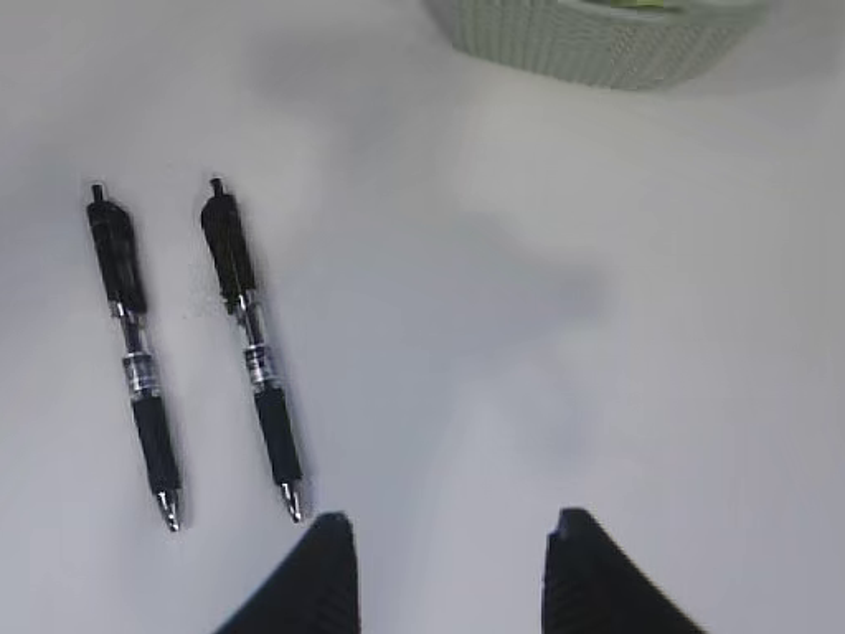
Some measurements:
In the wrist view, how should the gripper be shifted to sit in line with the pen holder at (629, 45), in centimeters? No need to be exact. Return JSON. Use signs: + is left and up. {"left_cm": -7, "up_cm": 6}
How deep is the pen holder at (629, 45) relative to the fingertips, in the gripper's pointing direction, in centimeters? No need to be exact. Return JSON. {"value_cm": 23}
